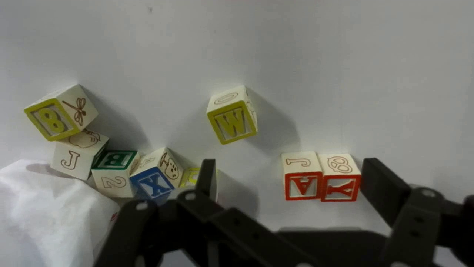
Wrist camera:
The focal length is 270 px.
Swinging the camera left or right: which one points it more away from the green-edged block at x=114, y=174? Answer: right
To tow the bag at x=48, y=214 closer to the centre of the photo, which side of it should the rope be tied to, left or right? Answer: right
